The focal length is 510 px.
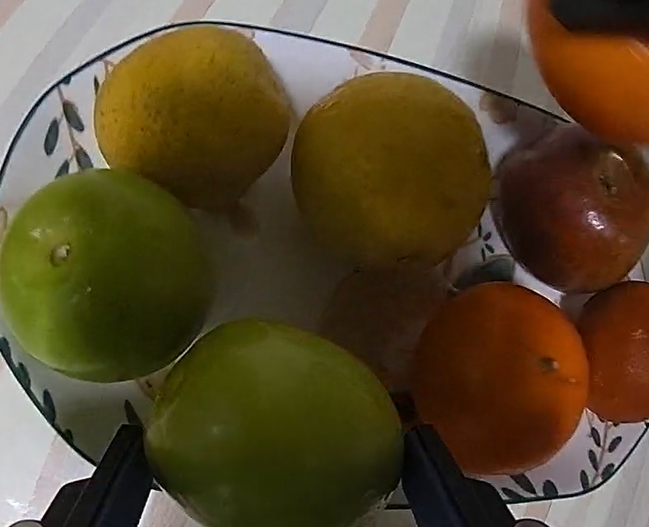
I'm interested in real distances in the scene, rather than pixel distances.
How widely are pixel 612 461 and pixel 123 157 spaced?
0.689 ft

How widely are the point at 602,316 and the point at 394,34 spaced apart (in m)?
0.154

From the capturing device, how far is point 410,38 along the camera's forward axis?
0.224m

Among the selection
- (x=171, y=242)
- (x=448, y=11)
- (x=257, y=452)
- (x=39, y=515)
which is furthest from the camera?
(x=448, y=11)

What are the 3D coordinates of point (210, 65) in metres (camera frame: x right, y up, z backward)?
(-0.029, 0.053, -0.124)

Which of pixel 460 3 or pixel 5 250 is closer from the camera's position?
pixel 5 250

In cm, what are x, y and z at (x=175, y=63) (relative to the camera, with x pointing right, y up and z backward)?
(-3.8, 5.3, -12.2)

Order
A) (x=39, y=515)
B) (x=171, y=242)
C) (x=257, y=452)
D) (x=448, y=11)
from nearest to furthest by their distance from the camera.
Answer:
1. (x=257, y=452)
2. (x=171, y=242)
3. (x=39, y=515)
4. (x=448, y=11)

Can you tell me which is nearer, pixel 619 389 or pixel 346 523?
pixel 346 523

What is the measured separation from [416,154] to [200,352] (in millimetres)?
73

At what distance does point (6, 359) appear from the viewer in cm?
12.1

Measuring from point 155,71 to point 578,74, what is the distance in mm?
106

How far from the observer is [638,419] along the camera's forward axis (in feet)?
0.519

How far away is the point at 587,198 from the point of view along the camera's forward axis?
0.154 m

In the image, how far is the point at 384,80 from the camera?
137 mm

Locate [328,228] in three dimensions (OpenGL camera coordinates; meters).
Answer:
(0.001, 0.009, -0.135)

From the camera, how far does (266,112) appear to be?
0.439 ft

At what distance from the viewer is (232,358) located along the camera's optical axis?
97mm

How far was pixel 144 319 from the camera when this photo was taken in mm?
108

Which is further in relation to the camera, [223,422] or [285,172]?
[285,172]

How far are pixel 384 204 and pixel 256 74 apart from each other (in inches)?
1.99

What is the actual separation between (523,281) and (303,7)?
6.07 inches

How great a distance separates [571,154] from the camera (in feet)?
0.523
